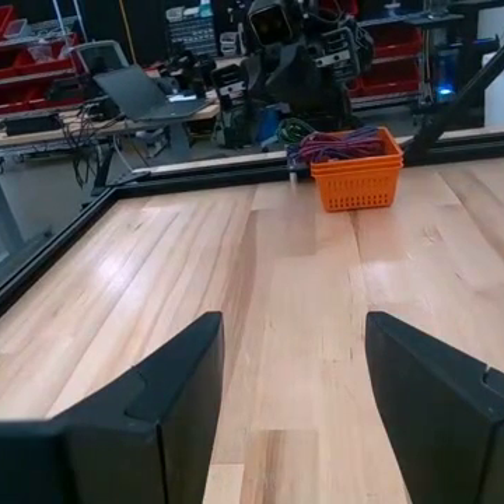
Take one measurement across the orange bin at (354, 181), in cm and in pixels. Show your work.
Real span ≈ 11.1 cm
Opposite edges: (321, 200), (402, 157)
Apparent span = √((402 − 321)² + (200 − 157)²) = 92 px
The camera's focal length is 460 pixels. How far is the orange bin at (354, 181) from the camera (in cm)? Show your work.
Distance = focal length × real span / apparent span = 460 × 11.1 / 92 = 55.5 cm
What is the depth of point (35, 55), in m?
4.806
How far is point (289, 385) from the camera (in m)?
0.338
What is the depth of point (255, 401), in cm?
32.8
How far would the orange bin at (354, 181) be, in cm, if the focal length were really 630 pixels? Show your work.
Distance = focal length × real span / apparent span = 630 × 11.1 / 92 = 76.0 cm
